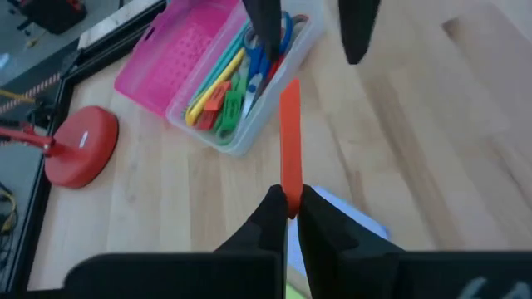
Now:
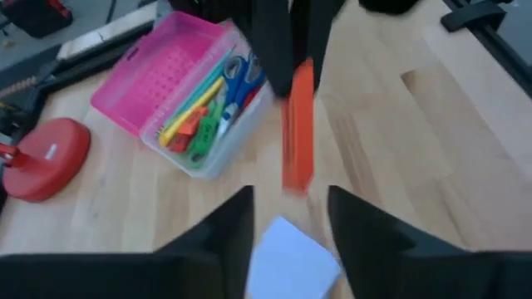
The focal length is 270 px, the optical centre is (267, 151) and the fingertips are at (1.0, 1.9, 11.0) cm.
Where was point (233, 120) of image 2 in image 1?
[260, 92]
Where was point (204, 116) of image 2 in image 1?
[228, 91]
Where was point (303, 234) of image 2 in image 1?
[342, 202]
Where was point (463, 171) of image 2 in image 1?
[522, 124]
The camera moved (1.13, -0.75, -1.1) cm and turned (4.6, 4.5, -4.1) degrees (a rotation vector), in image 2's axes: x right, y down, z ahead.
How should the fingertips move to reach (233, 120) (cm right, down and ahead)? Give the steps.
In image 1: (260, 92)
Lens distortion: small
Without the rotation = (260, 92) rotated by (-4.6, -4.5, 4.1) degrees = (242, 113)
Disparity in x = 242 - 233 = 9 px, too small to triangulate
Depth by eye: about 34.6 cm
Right of the camera = (x - centre x) * depth / focal length = (233 - 267) * 34.6 / 270 = -4.4 cm
Down from the camera = (y - centre y) * depth / focal length = (120 - 151) * 34.6 / 270 = -4.0 cm
From the fingertips = (right, down, depth) - fingertips = (-4.4, -4.0, 34.6) - (1.0, 1.9, 11.0) = (-5.4, -5.9, 23.6) cm
Between the fingers? no
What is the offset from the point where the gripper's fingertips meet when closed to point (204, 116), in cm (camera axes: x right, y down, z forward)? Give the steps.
In image 1: (228, 91)
Lens distortion: small
Without the rotation = (228, 91) rotated by (-4.6, -4.5, 4.1) degrees = (210, 109)
Disparity in y = 109 - 116 = -7 px, too small to triangulate
Depth by eye: about 35.4 cm
Right of the camera = (x - centre x) * depth / focal length = (204 - 267) * 35.4 / 270 = -8.3 cm
Down from the camera = (y - centre y) * depth / focal length = (116 - 151) * 35.4 / 270 = -4.6 cm
From the fingertips = (right, down, depth) - fingertips = (-8.3, -4.6, 35.4) - (1.0, 1.9, 11.0) = (-9.3, -6.5, 24.4) cm
Between the fingers? no
